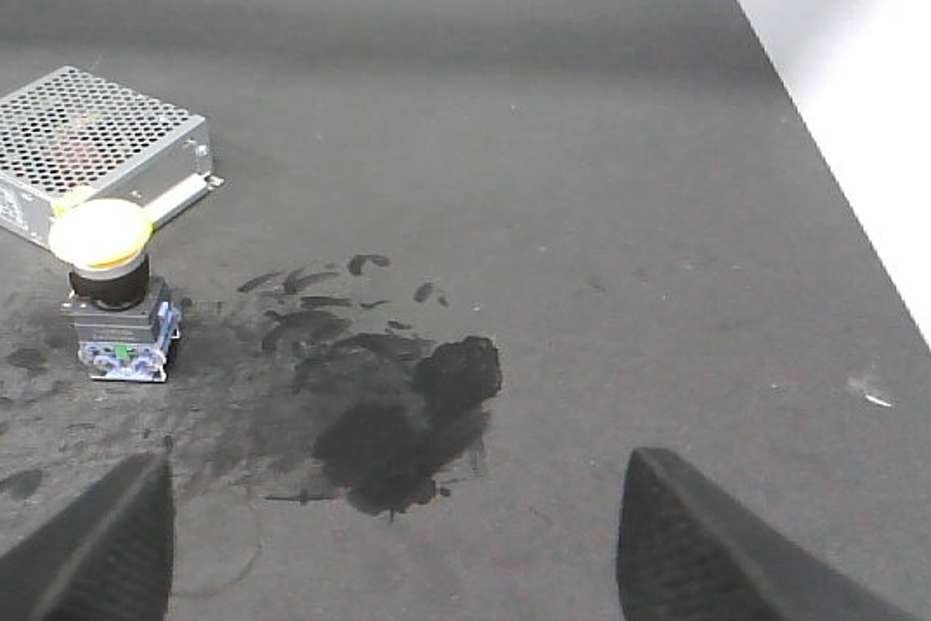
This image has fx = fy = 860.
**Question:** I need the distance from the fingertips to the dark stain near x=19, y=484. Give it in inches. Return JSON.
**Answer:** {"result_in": 10.5}

